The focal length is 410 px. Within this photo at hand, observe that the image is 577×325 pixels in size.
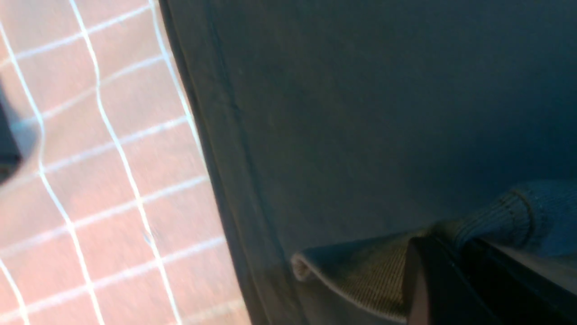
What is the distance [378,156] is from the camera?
0.814 ft

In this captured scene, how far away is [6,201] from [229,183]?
5.76 inches

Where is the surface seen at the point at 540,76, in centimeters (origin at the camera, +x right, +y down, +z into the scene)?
(15.1, -5.5, 24.6)

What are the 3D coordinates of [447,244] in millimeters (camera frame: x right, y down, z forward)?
(42, 21, 110)

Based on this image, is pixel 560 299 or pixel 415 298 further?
pixel 415 298

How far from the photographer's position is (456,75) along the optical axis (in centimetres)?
24.8

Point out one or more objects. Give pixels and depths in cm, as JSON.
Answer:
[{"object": "ribbed cuff", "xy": [496, 212], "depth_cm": 11.6}]

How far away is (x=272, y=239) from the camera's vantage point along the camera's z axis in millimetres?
249

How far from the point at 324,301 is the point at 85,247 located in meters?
0.154

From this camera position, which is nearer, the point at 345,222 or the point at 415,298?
the point at 415,298

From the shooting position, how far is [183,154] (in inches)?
10.13

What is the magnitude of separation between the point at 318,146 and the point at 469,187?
0.094 meters

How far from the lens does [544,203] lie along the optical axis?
4.69 inches

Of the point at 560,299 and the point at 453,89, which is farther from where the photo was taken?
the point at 453,89

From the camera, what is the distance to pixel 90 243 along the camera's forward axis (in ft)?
0.851

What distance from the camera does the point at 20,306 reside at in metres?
0.262

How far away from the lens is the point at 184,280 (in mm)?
255

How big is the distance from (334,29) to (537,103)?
0.130 m
